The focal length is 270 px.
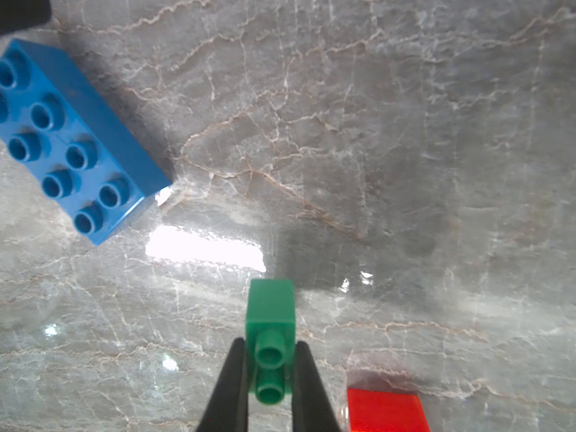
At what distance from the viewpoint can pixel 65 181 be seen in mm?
92

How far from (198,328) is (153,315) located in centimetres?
2.4

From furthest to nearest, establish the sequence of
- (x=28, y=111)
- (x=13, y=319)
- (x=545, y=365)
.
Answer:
1. (x=13, y=319)
2. (x=545, y=365)
3. (x=28, y=111)

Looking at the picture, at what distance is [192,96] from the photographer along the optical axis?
0.321 ft

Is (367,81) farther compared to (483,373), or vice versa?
(483,373)

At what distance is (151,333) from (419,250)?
5.14 inches

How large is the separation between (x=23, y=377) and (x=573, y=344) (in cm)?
27.9

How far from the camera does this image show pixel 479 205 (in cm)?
10.2

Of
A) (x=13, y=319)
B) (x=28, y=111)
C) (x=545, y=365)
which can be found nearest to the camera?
(x=28, y=111)

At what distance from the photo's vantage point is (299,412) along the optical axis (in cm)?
7.1

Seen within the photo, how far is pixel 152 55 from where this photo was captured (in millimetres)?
94

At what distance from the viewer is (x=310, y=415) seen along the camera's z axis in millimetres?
68

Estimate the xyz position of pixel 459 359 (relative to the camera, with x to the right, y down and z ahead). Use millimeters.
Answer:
(72, 56, 123)

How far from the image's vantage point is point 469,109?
3.63 inches

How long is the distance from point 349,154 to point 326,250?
0.037 metres

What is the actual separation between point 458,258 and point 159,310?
5.22 inches

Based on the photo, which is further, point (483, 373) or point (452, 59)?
point (483, 373)

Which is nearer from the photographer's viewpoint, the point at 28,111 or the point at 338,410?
the point at 28,111

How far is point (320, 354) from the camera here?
12.9 cm

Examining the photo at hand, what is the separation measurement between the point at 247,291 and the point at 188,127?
7.0 cm

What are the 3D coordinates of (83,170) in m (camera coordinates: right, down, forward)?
(-0.072, -0.015, 0.089)

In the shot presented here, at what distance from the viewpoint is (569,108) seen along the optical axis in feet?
0.295

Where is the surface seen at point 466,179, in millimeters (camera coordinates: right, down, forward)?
(62, -12, 99)
